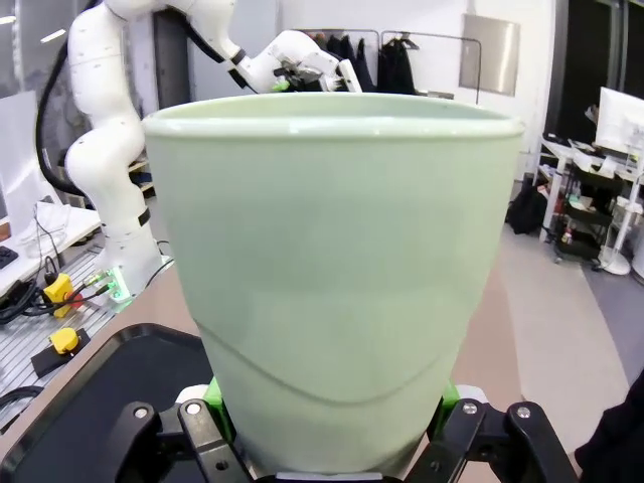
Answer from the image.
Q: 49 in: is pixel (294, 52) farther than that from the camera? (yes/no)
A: No.
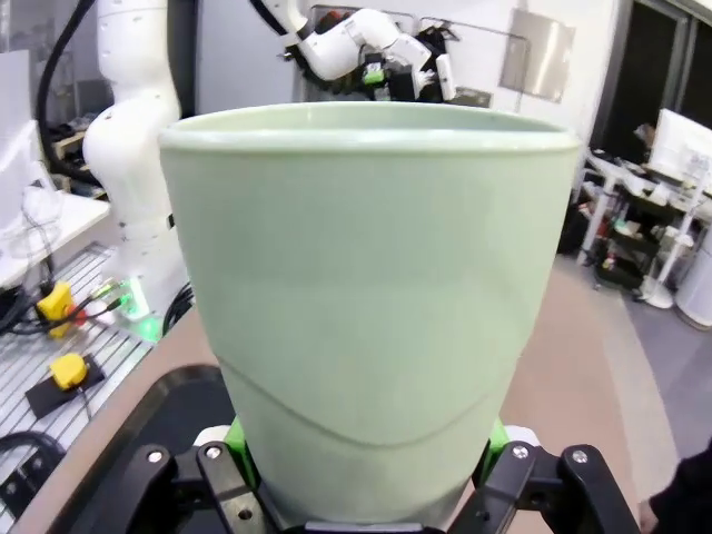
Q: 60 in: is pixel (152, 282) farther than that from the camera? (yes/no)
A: No.
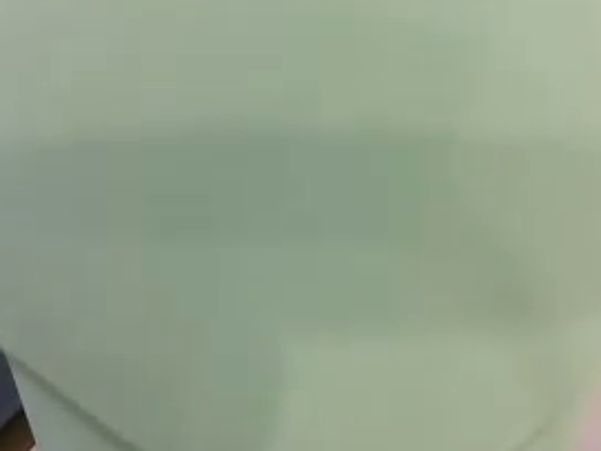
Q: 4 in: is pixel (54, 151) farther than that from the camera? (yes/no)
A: No.
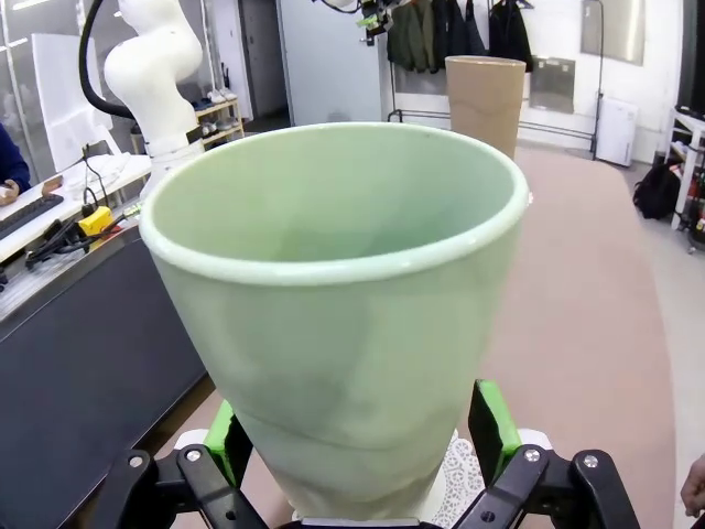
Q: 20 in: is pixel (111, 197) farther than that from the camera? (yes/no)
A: Yes.
